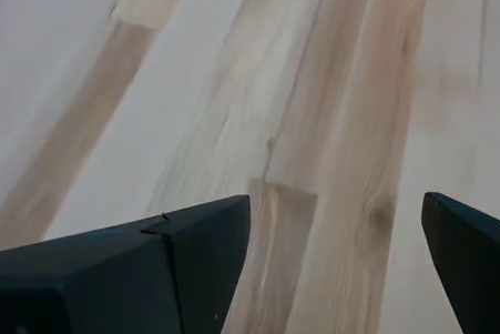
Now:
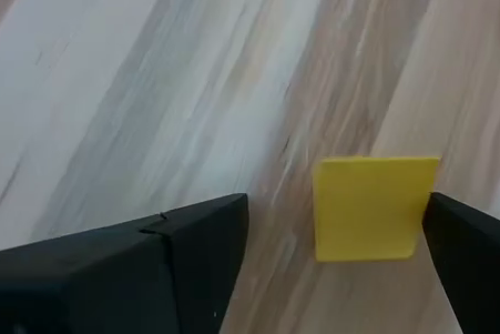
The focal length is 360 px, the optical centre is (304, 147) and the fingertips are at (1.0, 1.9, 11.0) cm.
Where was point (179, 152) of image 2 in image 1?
out of view
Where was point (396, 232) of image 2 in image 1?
out of view
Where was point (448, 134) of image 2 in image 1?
[332, 329]
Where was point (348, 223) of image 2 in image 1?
out of view
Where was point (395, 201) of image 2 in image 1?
out of view
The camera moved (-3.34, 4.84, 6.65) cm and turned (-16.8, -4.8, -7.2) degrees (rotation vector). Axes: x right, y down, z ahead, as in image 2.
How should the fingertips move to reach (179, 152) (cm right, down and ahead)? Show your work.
Match in image 1: out of view, so can't triangulate
Depth by eye ≈ 12.4 cm
Right of the camera = (x - centre x) · depth / focal length = (179 - 304) · 12.4 / 360 = -4.3 cm
Down from the camera = (y - centre y) · depth / focal length = (152 - 147) · 12.4 / 360 = 0.2 cm
Offset = (right, down, depth) - fingertips = (-4.3, 0.2, 12.4) - (1.0, 1.9, 11.0) = (-5.3, -1.7, 1.4) cm
Is that point where the fingertips would close? no
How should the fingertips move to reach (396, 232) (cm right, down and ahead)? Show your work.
Match in image 1: out of view, so can't triangulate
Depth by eye ≈ 11.3 cm
Right of the camera = (x - centre x) · depth / focal length = (396 - 304) · 11.3 / 360 = 2.9 cm
Down from the camera = (y - centre y) · depth / focal length = (232 - 147) · 11.3 / 360 = 2.7 cm
Offset = (right, down, depth) - fingertips = (2.9, 2.7, 11.3) - (1.0, 1.9, 11.0) = (1.9, 0.8, 0.3) cm
Is that point where the fingertips would close? yes
